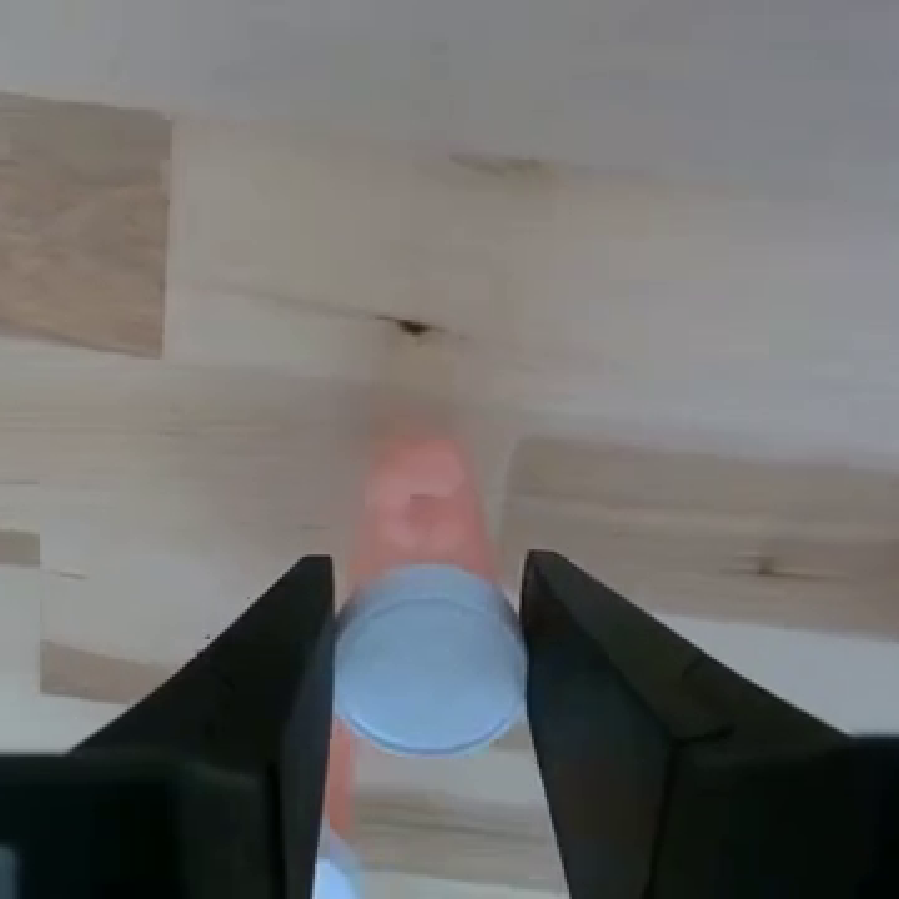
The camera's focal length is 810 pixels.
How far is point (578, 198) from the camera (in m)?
0.15
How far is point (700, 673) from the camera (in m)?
0.07
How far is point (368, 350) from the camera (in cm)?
16.3
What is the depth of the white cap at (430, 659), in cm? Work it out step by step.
Actual span ≈ 2.3 cm
Opposite edges: (430, 565), (430, 755)
Apparent span = 755 - 565 = 190 px
Distance = focal length * actual span / apparent span = 810 * 2.3 / 190 = 9.8 cm
